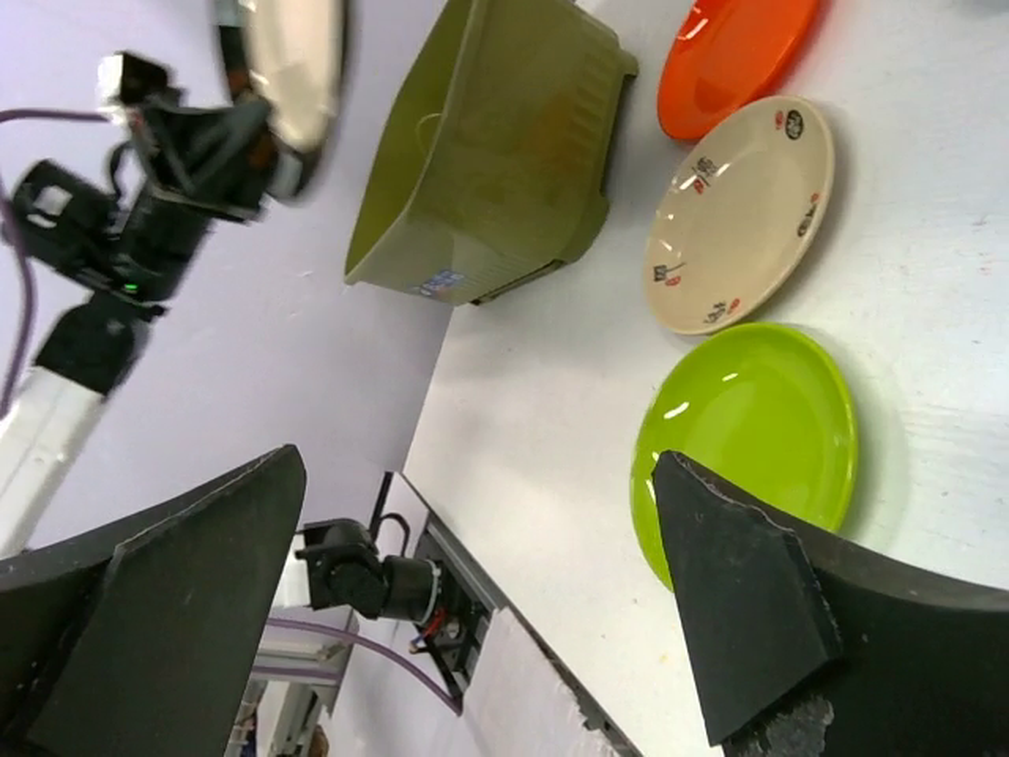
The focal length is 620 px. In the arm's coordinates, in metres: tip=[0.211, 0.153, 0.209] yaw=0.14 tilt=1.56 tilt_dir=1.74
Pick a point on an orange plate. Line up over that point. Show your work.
Orange plate: at (733, 46)
Going straight down, the gripper lands at: (958, 590)
Gap right in the image ≈ 0.019 m, ignoring height (the point only appears left of the landing spot because of the viewpoint)
Gap up in the image ≈ 0.379 m
Image right, in the arm's axes = (cos(yaw), sin(yaw)) = (cos(0.14), sin(0.14)) = (0.990, 0.140)
Image up, in the arm's axes = (-sin(yaw), cos(yaw)) = (-0.140, 0.990)
Move = gap right * image right + gap up * image up = 0.019 * (0.990, 0.140) + 0.379 * (-0.140, 0.990) = (-0.034, 0.378) m
Goal = tip + move = (0.211, 0.153) + (-0.034, 0.378) = (0.177, 0.531) m
Distance to move = sqrt((-0.034)^2 + 0.378^2) = 0.380 m
Lined up already (within 0.02 m)? 0.380 >= 0.02, so no
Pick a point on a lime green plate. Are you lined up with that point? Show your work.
Lime green plate: at (754, 402)
Going straight down, the gripper lands at: (958, 590)
Gap right in the image ≈ -0.055 m
Gap up in the image ≈ 0.117 m
Image right, in the arm's axes = (cos(yaw), sin(yaw)) = (cos(0.14), sin(0.14)) = (0.990, 0.140)
Image up, in the arm's axes = (-sin(yaw), cos(yaw)) = (-0.140, 0.990)
Move = gap right * image right + gap up * image up = -0.055 * (0.990, 0.140) + 0.117 * (-0.140, 0.990) = (-0.071, 0.108) m
Goal = tip + move = (0.211, 0.153) + (-0.071, 0.108) = (0.140, 0.261) m
Distance to move = sqrt((-0.071)^2 + 0.108^2) = 0.129 m
Lined up (within 0.02 m)? 0.129 >= 0.02, so no
